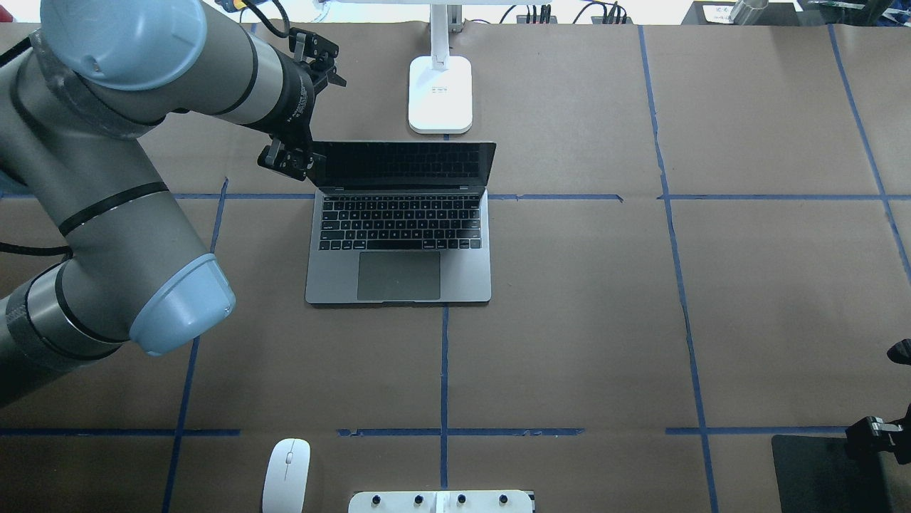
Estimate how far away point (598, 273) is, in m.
0.853
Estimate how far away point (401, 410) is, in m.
0.766
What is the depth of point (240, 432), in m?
0.756
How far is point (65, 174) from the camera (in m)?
0.324
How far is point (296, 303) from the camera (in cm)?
82.5
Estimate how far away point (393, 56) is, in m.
1.011
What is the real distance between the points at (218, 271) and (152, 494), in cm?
53.8
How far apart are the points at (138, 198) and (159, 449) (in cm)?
56.2
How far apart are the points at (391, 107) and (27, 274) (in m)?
0.683
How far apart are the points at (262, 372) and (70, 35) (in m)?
0.601
